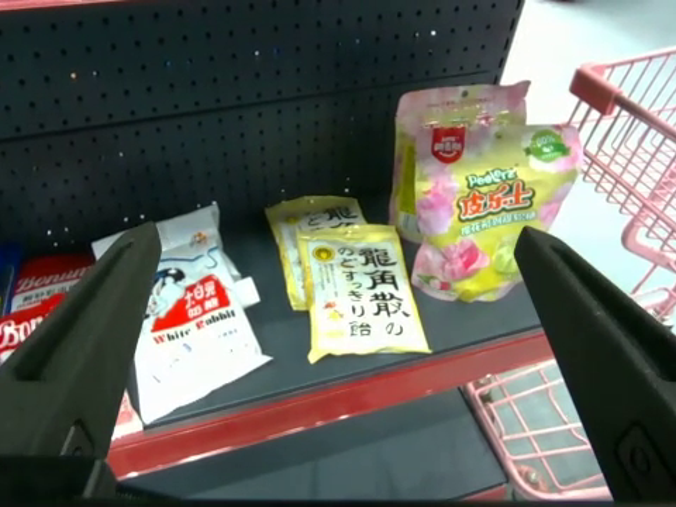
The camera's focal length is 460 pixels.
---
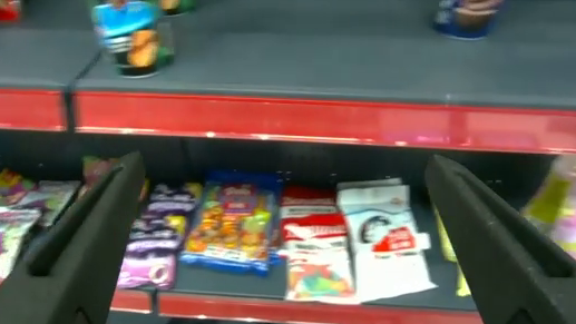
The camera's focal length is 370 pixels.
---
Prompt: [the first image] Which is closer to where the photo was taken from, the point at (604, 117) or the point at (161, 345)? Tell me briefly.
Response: Looks like the point at (161, 345).

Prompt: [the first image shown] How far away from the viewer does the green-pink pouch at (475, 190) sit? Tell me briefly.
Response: About 48.9 centimetres from the camera.

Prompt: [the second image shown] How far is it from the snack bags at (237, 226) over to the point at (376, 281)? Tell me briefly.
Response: ~26.8 centimetres

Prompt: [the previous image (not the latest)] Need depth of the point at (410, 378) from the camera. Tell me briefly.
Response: 51.0 centimetres from the camera.

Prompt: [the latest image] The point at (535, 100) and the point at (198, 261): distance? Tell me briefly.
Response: About 53.1 centimetres apart.

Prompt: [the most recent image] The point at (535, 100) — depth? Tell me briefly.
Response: Roughly 35.5 centimetres.

